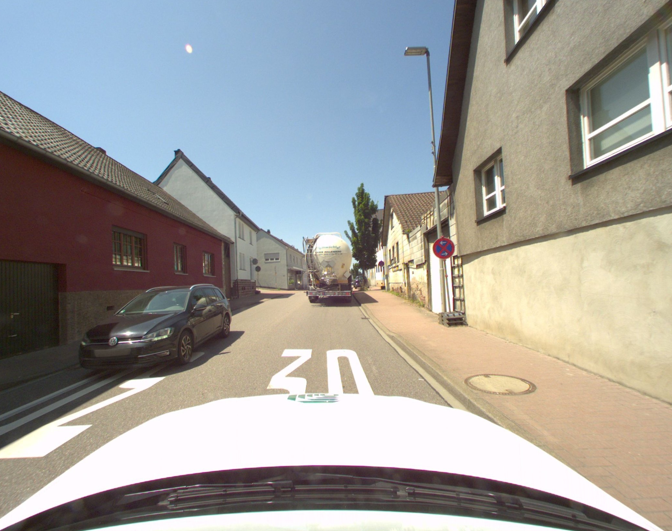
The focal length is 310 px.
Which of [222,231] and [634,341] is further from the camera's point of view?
[222,231]

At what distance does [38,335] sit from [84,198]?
4035mm

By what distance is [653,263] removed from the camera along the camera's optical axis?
3.51 m

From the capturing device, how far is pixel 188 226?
52.8 ft

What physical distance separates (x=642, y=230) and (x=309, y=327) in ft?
24.3

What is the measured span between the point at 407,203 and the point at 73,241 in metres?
16.9

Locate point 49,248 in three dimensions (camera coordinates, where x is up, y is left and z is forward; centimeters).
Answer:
(42, 732, 737)

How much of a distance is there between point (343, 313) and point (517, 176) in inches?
334

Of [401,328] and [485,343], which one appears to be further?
[401,328]

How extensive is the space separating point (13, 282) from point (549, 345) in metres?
10.8

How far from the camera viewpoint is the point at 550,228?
196 inches

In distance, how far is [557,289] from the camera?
16.3 ft

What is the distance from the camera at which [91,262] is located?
8860mm

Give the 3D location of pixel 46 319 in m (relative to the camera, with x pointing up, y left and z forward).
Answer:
(-1.37, 7.42, 7.34)

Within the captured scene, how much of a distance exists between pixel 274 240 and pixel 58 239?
40.6 meters

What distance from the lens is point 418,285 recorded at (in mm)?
14554

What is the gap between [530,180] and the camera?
5404 mm

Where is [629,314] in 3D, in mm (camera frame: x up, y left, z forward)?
(-543, -3218, 3780)

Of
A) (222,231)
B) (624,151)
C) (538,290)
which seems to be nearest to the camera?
(624,151)

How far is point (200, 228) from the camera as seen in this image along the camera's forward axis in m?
16.5

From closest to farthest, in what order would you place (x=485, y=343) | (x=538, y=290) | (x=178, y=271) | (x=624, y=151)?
(x=624, y=151) < (x=538, y=290) < (x=485, y=343) < (x=178, y=271)

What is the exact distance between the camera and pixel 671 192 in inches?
128

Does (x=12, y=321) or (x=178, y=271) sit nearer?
(x=12, y=321)
